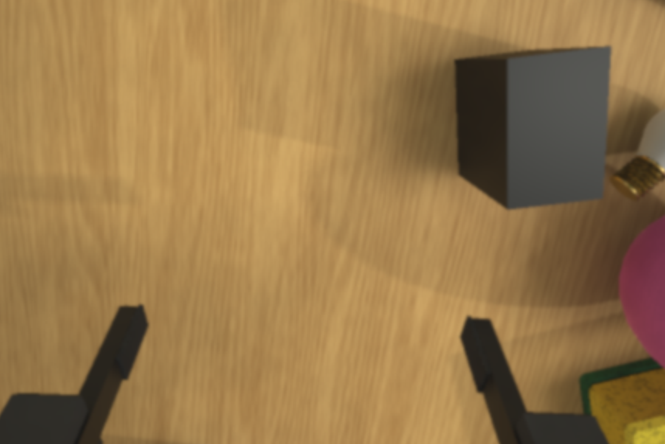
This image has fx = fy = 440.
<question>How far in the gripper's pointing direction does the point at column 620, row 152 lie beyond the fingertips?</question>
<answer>6.6 centimeters.</answer>
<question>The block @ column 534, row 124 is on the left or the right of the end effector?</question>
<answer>Right.</answer>
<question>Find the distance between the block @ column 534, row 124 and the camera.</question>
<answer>12.1 centimeters.</answer>
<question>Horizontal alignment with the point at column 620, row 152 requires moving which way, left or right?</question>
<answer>Right.</answer>
